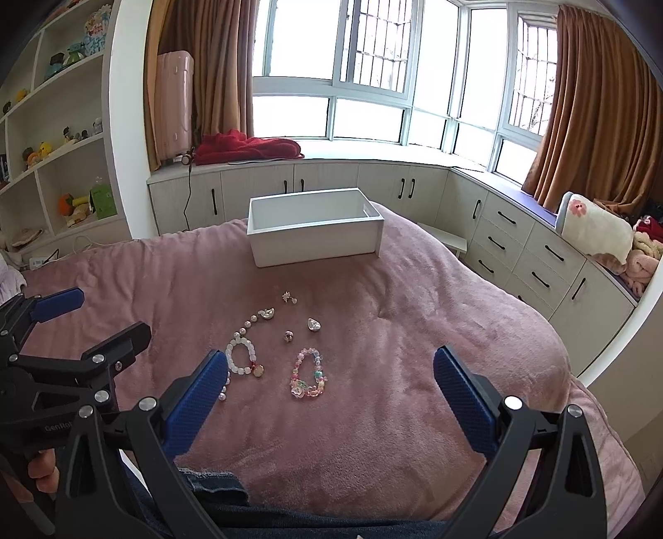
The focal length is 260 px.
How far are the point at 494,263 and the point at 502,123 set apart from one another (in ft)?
4.012

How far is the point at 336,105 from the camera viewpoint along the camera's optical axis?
1.548m

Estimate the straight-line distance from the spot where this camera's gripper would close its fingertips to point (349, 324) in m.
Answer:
0.310

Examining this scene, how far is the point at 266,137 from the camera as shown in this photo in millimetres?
1564

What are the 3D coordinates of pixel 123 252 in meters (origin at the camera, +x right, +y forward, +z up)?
(-0.608, 0.560, 0.068)

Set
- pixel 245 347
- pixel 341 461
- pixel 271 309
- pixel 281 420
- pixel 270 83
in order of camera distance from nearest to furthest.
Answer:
pixel 341 461 < pixel 281 420 < pixel 245 347 < pixel 271 309 < pixel 270 83

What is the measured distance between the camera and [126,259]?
538 mm

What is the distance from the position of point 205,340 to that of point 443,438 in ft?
1.281

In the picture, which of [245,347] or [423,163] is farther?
[423,163]

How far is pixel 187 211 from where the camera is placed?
1.040 metres

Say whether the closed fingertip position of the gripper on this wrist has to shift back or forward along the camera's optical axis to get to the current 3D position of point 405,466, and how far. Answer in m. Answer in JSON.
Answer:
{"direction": "forward", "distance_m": 0.089}

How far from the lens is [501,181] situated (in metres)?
1.464

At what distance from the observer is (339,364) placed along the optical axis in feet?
1.208

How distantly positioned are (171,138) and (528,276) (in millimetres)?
1999

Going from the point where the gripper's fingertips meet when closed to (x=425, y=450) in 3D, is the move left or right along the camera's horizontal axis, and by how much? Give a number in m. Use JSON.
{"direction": "right", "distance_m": 0.108}

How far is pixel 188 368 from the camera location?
0.341 metres

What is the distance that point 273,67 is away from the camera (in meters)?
1.239

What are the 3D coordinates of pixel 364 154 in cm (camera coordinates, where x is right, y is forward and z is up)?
(19.0, 135.7, 70.6)

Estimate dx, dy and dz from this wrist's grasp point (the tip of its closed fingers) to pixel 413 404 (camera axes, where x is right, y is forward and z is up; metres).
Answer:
(0.105, 0.158, -0.129)

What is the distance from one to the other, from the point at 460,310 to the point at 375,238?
0.827ft

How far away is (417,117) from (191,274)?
85.85 inches

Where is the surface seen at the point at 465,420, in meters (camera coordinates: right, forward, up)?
(0.053, 0.079, -0.057)

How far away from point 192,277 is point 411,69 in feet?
7.084

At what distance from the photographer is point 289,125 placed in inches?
61.60

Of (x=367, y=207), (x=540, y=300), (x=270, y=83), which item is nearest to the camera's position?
(x=367, y=207)

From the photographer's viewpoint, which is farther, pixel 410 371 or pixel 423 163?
pixel 423 163

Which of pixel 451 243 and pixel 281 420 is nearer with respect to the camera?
pixel 281 420
